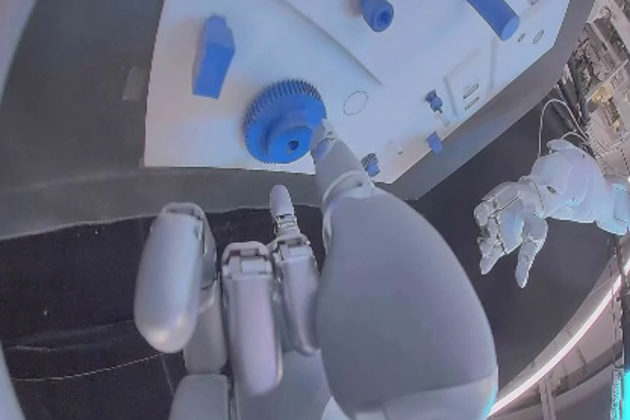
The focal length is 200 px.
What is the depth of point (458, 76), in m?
0.175
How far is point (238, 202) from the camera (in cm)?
20.2
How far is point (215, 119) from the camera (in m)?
0.108
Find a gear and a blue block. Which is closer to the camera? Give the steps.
Gear: at (285, 120), depth ≈ 11.8 cm
Blue block: at (214, 56), depth ≈ 5.8 cm
Comparison: 5.8 < 11.8
Answer: blue block
